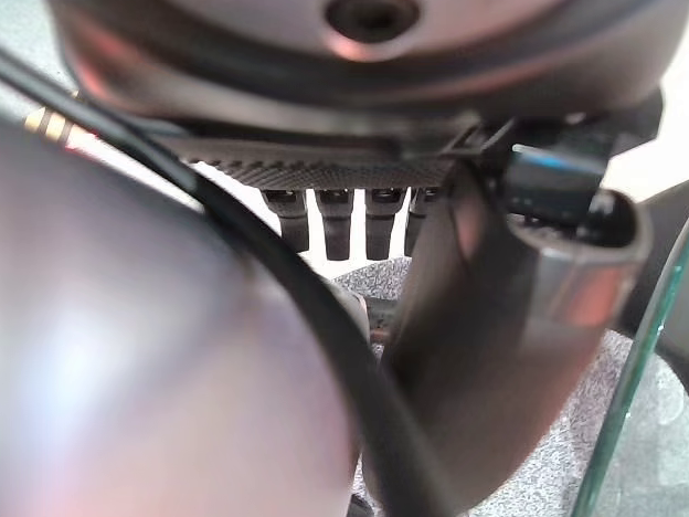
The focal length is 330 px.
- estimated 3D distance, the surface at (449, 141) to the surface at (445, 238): 2 centimeters
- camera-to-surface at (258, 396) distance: 6 centimeters
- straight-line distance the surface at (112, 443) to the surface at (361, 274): 50 centimeters
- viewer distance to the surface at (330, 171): 8 centimeters
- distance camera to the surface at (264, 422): 6 centimeters
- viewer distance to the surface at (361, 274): 54 centimeters
